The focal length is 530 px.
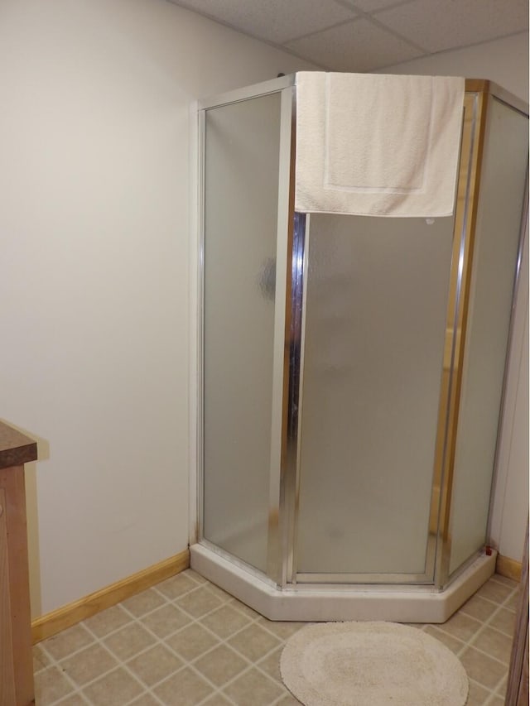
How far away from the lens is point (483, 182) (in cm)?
175

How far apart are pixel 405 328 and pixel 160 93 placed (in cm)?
118

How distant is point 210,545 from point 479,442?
116 cm

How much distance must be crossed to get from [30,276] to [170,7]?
3.45 feet

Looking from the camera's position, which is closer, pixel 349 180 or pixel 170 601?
pixel 349 180

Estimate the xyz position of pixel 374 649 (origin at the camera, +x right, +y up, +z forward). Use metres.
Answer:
(0.36, -0.98, 1.77)

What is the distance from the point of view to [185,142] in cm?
197

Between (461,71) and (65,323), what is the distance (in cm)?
182

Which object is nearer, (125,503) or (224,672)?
(224,672)

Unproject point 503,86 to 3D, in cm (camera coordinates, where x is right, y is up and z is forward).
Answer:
(92, 102, 204)

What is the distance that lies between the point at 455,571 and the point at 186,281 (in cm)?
152

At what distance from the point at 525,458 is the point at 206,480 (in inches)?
50.8

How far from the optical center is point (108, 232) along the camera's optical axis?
1791 millimetres

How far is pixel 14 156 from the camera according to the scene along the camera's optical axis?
1544 mm

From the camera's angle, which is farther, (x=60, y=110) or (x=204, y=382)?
(x=204, y=382)

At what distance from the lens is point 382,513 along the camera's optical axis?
1.92 m

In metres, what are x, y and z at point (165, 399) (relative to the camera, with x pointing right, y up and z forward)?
(-0.39, -0.18, 2.06)

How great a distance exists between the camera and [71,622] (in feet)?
6.14

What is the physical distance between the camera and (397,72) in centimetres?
233

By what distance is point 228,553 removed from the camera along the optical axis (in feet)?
6.98

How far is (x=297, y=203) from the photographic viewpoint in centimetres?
165
